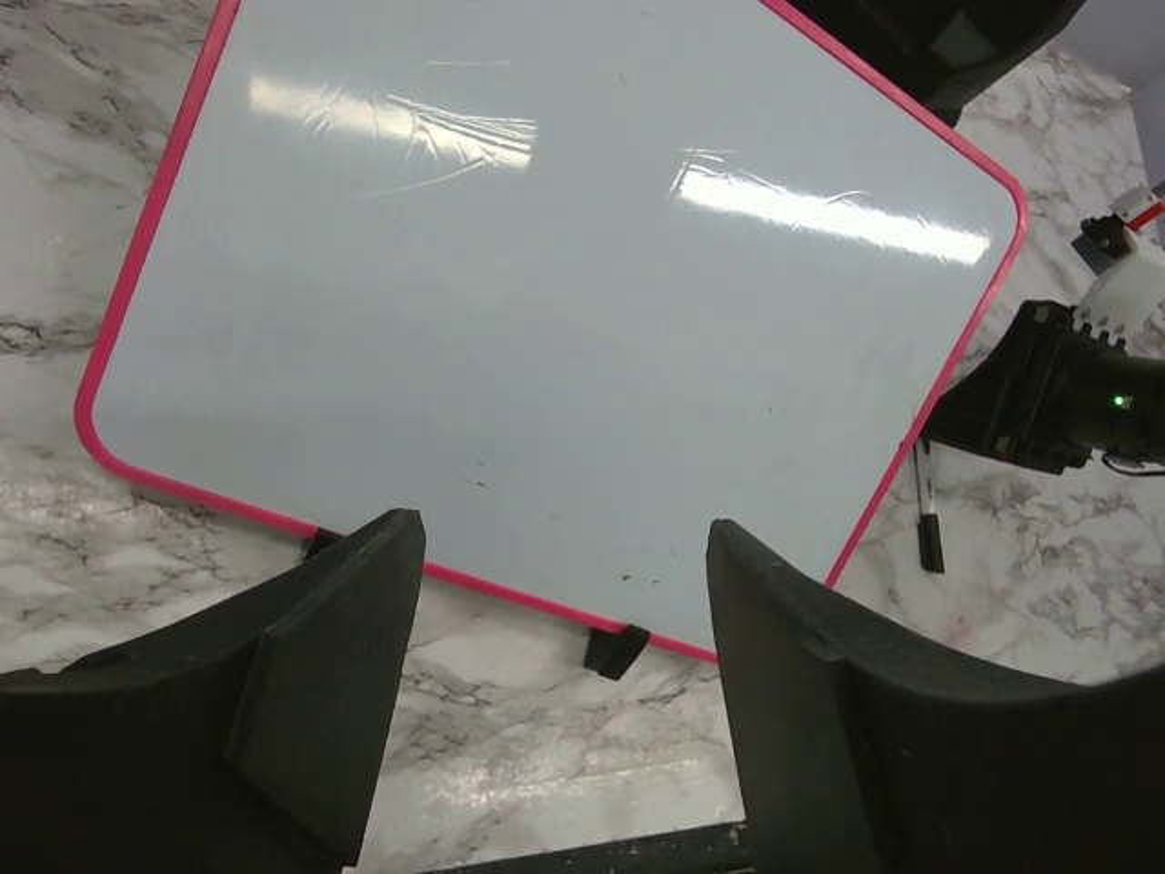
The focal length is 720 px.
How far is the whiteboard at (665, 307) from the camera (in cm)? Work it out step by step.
Physical span ≈ 34.8 cm
Opposite edges: (168, 152), (934, 391)
Apparent span = sqrt((934 - 168)^2 + (391 - 152)^2) = 802 px
Distance = focal length * physical span / apparent span = 720 * 34.8 / 802 = 31.2 cm
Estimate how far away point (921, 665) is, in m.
0.075
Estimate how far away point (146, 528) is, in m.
0.292
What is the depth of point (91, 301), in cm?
30.0
